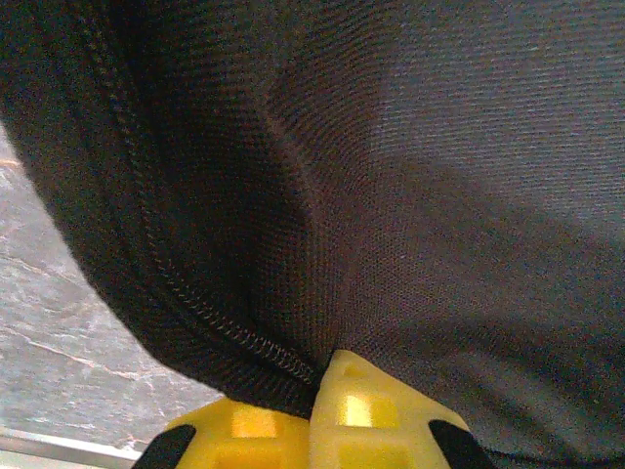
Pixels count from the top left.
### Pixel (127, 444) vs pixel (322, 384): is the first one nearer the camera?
no

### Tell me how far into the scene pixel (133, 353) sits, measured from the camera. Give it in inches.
7.3 in

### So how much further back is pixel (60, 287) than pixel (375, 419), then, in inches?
3.8 in

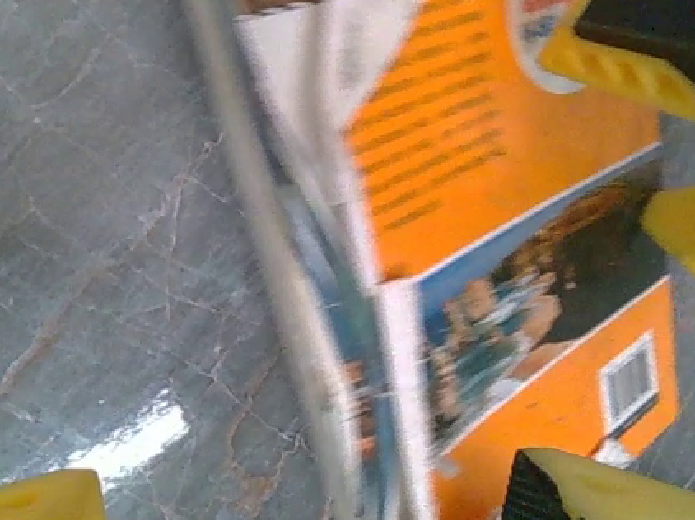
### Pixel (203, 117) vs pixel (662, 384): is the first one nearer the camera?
yes

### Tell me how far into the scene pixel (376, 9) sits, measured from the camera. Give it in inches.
6.2 in

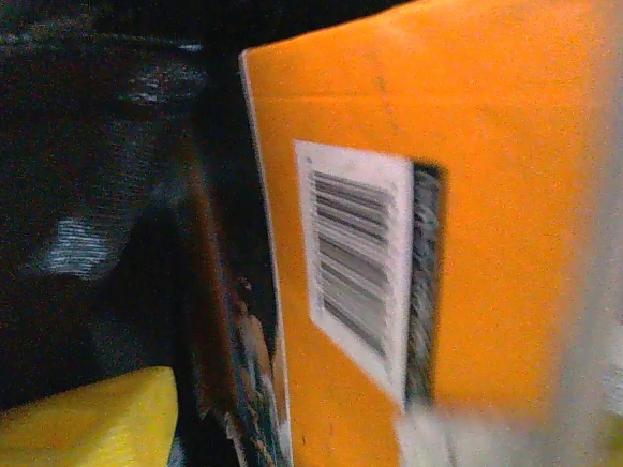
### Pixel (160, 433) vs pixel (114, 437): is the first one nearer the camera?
no

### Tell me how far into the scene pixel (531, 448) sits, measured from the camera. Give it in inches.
2.4 in

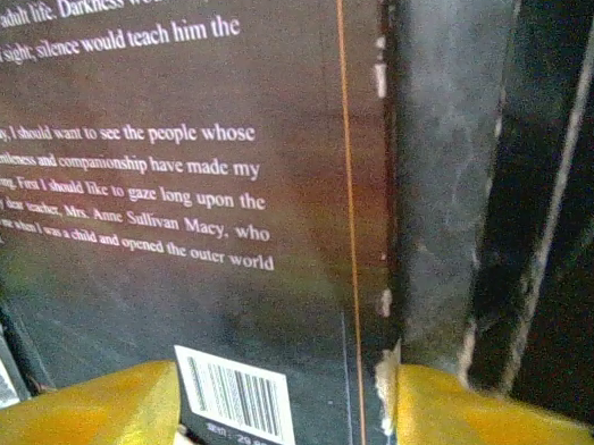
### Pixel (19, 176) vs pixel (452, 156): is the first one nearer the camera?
no

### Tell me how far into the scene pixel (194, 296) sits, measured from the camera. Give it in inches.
4.2 in

